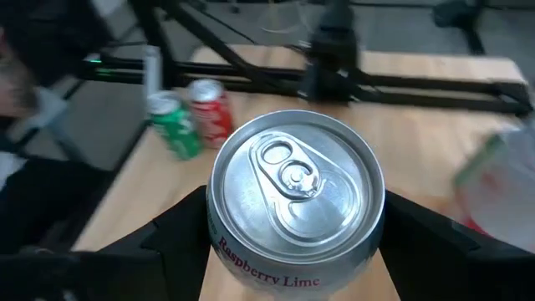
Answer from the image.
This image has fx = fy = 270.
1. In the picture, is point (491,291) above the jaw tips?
no
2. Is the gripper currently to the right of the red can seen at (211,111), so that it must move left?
yes
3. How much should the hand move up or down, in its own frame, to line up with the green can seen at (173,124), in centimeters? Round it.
down 6 cm
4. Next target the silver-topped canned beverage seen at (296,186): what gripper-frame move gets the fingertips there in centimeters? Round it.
left 0 cm / up 2 cm / back 2 cm
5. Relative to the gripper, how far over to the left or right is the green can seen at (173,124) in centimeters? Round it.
left 17 cm
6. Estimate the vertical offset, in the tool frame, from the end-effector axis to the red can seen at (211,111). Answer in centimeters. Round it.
down 4 cm
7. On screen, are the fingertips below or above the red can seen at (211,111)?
below
